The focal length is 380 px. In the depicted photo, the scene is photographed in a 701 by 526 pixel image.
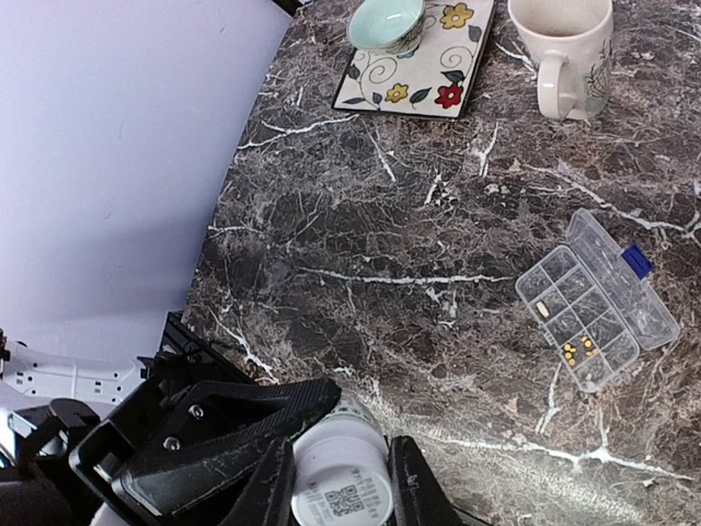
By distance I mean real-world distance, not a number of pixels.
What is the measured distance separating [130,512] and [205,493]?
1.66 inches

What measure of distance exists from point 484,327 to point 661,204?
8.61 inches

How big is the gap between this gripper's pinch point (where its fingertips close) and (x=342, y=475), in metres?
0.015

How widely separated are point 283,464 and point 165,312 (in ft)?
2.314

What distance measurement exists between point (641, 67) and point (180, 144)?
0.727m

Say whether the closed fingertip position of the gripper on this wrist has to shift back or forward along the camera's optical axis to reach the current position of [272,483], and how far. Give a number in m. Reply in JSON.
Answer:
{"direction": "back", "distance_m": 0.022}

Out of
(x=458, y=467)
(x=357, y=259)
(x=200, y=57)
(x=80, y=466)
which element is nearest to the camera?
(x=80, y=466)

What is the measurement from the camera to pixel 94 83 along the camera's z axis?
0.486m

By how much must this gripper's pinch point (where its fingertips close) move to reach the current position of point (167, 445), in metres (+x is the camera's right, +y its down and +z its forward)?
(-0.062, 0.013, 0.020)

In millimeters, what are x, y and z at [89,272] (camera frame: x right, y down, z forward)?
(-443, 15, 561)

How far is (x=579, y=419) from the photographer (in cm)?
27.6

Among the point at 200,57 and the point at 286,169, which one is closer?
the point at 286,169

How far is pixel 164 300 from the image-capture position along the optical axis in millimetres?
690

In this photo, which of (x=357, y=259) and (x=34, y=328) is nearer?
(x=357, y=259)

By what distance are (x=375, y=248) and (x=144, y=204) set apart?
1.447 feet

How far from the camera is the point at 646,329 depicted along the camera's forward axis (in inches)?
10.06

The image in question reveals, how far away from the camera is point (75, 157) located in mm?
497

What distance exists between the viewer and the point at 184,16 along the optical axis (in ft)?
1.844

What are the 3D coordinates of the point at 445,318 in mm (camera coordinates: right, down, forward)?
(109, 57, 379)

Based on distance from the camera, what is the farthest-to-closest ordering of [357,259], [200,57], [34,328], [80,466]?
[200,57] → [34,328] → [357,259] → [80,466]

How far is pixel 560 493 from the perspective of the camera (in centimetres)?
26.6

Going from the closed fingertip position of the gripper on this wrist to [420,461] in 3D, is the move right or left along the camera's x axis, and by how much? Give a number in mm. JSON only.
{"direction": "right", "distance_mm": 18}

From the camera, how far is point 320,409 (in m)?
0.107

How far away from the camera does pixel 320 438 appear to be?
9.0cm

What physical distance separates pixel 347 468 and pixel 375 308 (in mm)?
354

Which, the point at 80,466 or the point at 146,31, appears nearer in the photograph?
the point at 80,466

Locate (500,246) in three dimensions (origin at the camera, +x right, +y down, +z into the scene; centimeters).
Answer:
(16.2, -1.8, 35.8)
